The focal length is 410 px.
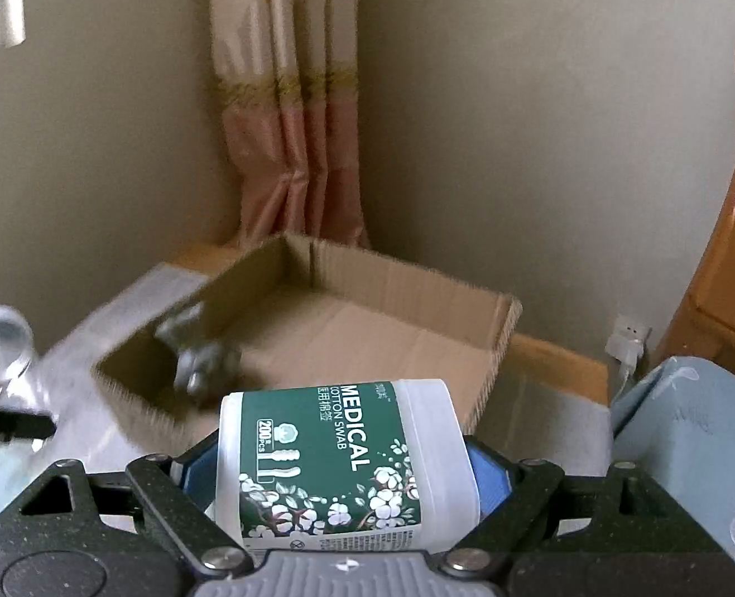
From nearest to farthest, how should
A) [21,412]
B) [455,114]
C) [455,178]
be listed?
[21,412]
[455,114]
[455,178]

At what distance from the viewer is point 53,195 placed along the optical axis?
1.575 feet

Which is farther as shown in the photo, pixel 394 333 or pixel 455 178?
pixel 455 178

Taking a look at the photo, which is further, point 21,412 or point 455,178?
point 455,178

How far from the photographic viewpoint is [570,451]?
0.305m

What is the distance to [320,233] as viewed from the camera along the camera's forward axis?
82.8cm

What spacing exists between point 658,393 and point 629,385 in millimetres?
219

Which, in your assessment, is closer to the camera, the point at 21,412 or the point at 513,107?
the point at 21,412

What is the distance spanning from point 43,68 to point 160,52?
8.11 inches

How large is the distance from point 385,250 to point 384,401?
0.962 m

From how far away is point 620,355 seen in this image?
799 millimetres

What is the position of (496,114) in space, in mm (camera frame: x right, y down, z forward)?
(261, -375, 755)

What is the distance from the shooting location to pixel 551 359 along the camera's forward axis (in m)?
0.395

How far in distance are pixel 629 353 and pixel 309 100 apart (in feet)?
2.681

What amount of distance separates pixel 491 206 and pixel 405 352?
1.959 ft

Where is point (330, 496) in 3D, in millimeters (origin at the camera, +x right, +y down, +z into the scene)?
(-9, 52, 101)

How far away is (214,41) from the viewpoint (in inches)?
22.79

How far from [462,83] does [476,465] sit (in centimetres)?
82.7

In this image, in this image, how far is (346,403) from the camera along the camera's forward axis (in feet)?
0.411

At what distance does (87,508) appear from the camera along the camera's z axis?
0.188ft

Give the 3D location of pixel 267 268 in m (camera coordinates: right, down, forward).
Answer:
(-0.102, -0.031, 0.418)

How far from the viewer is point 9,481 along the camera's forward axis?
232mm

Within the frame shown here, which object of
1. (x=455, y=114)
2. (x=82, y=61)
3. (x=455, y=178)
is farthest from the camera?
(x=455, y=178)
